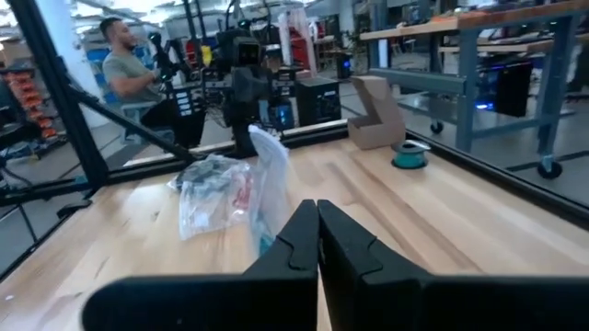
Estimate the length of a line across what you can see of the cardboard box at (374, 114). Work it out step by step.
Actual size ≈ 15.4 cm
Opposite edges: (370, 76), (378, 147)
Apparent size = √((378 − 370)² + (147 − 76)²) = 71 px
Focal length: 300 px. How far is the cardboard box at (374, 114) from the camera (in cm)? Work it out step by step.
Depth = focal length × actual size / apparent size = 300 × 15.4 / 71 = 65.1 cm
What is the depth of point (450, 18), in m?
1.477
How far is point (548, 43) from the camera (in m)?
2.458
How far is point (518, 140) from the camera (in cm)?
237.9
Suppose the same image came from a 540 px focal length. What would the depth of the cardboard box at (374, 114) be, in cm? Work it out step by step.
Depth = focal length × actual size / apparent size = 540 × 15.4 / 71 = 117.1 cm
